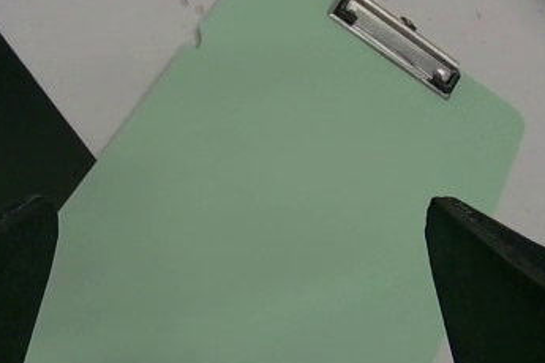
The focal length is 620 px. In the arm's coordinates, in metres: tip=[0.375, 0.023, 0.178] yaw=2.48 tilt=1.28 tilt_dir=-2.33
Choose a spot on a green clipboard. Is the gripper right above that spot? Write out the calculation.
Green clipboard: pixel (244, 229)
Going straight down, the gripper lands at: (146, 304)
Offset right in the picture ≈ 0.050 m
Offset up in the picture ≈ 0.042 m
Picture right, in the arm's axes = (cos(yaw), sin(yaw)) = (cos(2.48), sin(2.48)) = (-0.789, 0.614)
Picture up, in the arm's axes = (-sin(yaw), cos(yaw)) = (-0.614, -0.789)
Move = offset right × picture right + offset up × picture up = 0.050 × (-0.789, 0.614) + 0.042 × (-0.614, -0.789) = (-0.065, -0.002) m
Target = tip + move = (0.375, 0.023) + (-0.065, -0.002) = (0.310, 0.021) m
Distance to move = √((-0.065)² + (-0.002)²) = 0.065 m
Lined up (within 0.02 m)? 0.065 ≥ 0.02, so no
